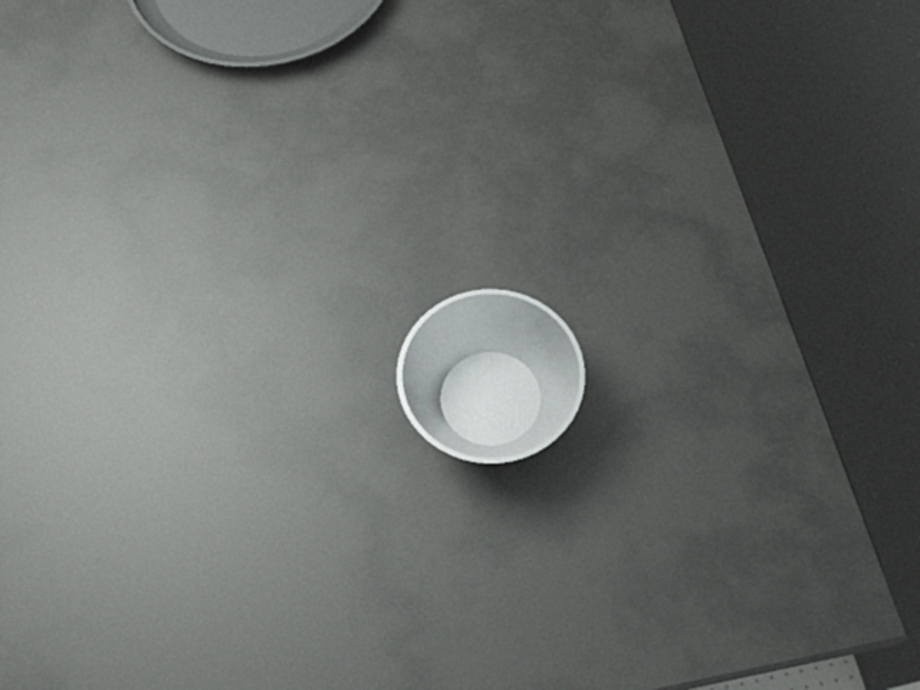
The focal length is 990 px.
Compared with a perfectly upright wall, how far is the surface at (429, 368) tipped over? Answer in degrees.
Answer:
28
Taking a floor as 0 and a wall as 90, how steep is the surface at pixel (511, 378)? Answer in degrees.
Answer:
0
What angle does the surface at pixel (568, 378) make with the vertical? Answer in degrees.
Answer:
26
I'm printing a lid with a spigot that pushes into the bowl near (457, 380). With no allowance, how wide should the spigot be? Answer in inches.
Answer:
3.4
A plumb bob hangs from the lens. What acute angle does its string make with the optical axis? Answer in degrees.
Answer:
24
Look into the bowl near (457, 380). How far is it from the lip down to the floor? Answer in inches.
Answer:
1.3
